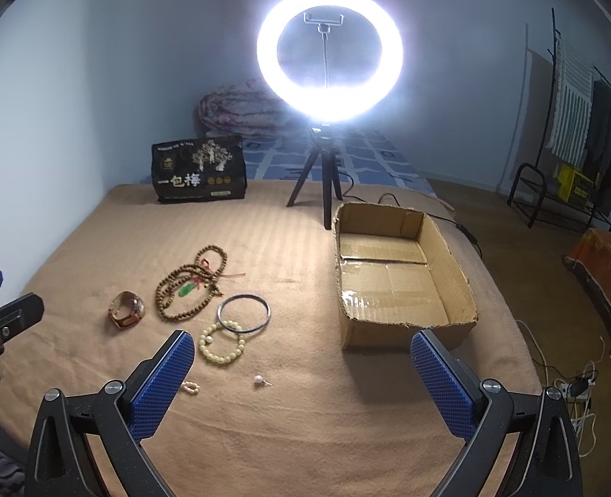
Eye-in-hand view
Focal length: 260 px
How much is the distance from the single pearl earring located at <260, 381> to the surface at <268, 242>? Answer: 26.2 cm
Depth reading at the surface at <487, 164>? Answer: 158.9 cm
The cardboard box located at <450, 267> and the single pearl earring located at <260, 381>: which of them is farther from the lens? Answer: the cardboard box
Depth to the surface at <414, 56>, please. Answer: 123.6 cm
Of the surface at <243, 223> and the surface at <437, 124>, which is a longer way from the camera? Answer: the surface at <437, 124>
